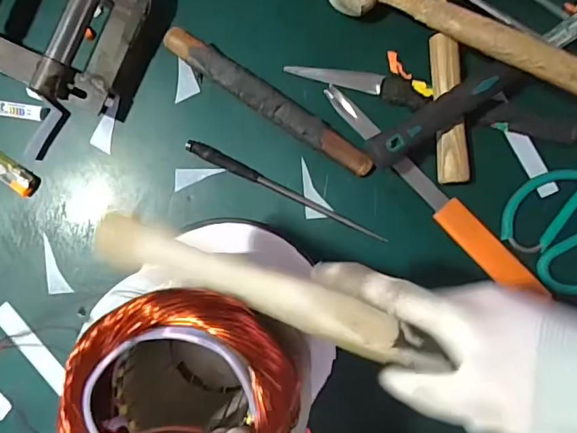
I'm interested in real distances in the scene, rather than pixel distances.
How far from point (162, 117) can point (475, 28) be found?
0.955 ft

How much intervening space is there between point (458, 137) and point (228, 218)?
0.221m

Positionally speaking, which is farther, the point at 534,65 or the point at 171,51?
the point at 171,51

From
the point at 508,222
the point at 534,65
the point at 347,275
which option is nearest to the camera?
the point at 347,275

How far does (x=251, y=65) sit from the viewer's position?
0.456 metres

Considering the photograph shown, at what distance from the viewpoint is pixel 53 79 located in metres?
0.410

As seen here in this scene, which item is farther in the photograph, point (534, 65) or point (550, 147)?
point (550, 147)

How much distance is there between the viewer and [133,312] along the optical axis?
0.881ft

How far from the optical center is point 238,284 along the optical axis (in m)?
0.278

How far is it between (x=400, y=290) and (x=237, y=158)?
24.6 cm

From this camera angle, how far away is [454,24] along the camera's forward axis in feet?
1.348

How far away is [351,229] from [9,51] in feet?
1.208

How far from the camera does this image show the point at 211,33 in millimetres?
463

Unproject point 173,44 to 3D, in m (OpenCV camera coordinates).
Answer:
(-0.112, -0.166, 0.451)

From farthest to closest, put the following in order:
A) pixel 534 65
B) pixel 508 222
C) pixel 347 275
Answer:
1. pixel 508 222
2. pixel 534 65
3. pixel 347 275

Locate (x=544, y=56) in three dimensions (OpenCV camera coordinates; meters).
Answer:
(0.202, -0.127, 0.394)

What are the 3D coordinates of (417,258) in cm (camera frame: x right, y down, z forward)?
(11.9, 3.9, 45.1)

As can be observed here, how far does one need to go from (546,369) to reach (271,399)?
14.1cm

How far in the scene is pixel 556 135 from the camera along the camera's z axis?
0.449 m

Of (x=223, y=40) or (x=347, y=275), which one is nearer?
(x=347, y=275)

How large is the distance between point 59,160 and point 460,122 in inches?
15.19

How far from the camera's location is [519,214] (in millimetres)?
452

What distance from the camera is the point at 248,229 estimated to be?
0.449 m
